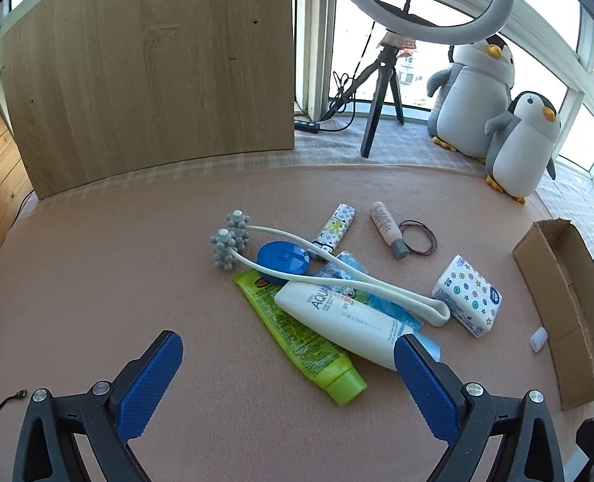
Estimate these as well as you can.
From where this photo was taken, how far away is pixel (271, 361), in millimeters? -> Looks like 197 mm.
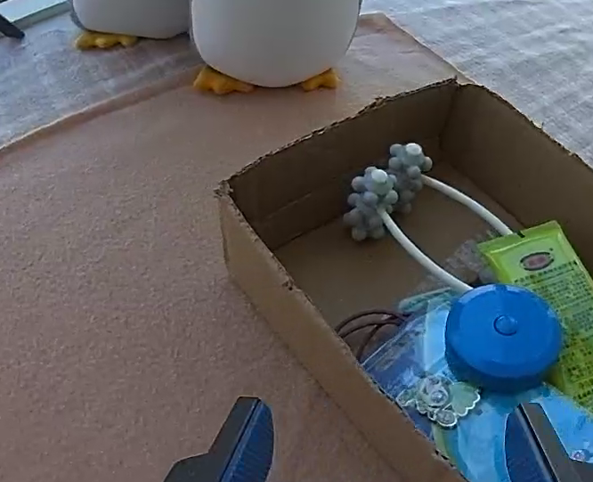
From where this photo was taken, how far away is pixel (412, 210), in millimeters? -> Looks like 314 mm.
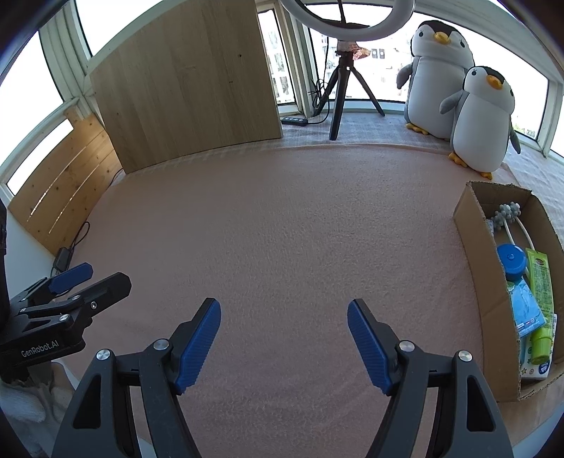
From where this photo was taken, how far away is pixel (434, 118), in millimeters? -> Looks like 316 mm.
